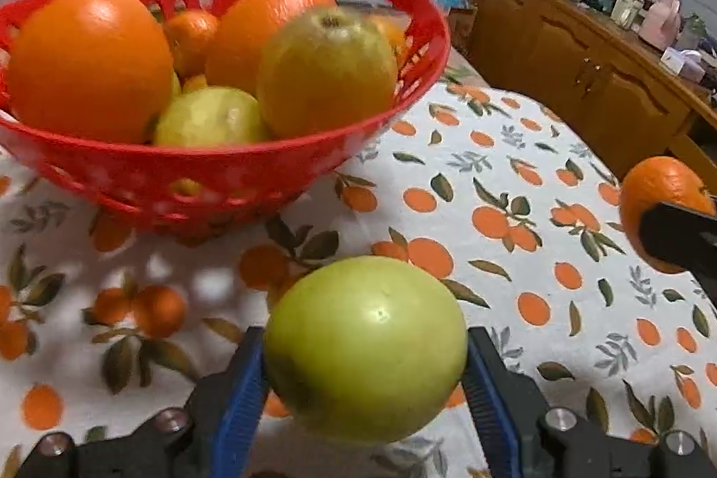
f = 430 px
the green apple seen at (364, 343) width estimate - 5.0 cm
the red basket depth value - 12.8 cm
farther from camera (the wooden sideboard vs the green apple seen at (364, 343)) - The wooden sideboard
